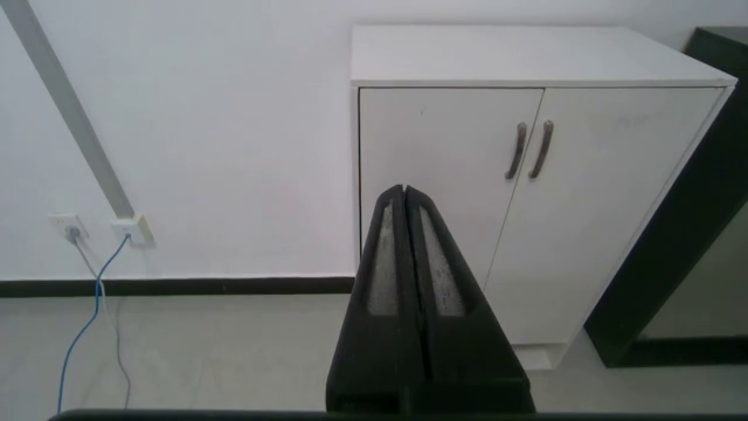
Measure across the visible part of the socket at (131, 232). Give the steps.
Real size ≈ 8.3 cm
Endpoints: (118, 236), (148, 228)
Size in pixels = √((148 - 118)² + (236 - 228)²) = 31 px
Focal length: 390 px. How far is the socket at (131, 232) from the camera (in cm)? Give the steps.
Distance from the camera = focal length × real size / size in pixels = 390 × 8.3 / 31 = 104.4 cm
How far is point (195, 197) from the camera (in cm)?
94.4
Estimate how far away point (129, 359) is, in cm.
103.4
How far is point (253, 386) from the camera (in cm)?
98.8
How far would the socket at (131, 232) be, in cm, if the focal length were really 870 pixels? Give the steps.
Distance from the camera = focal length × real size / size in pixels = 870 × 8.3 / 31 = 232.9 cm
